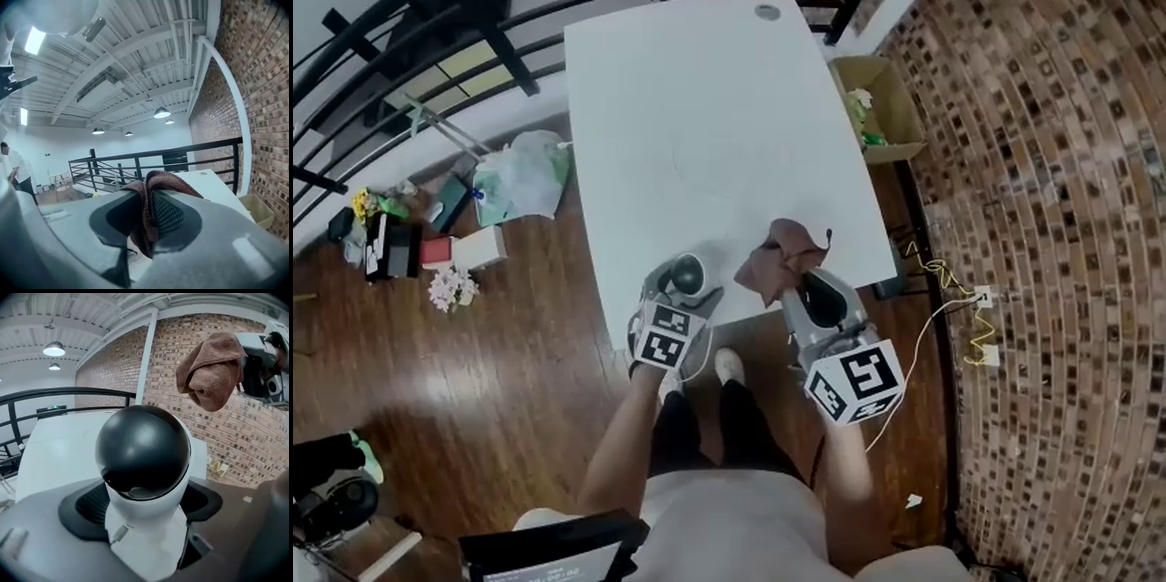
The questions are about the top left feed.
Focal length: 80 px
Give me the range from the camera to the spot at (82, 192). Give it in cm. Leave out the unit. 213.1
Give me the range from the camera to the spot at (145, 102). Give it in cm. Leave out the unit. 375.3
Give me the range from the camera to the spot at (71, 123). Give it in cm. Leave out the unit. 348.7
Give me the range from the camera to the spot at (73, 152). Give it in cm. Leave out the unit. 351.3
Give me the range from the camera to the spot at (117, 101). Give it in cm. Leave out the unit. 320.4
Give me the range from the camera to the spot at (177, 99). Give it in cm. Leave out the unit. 374.0
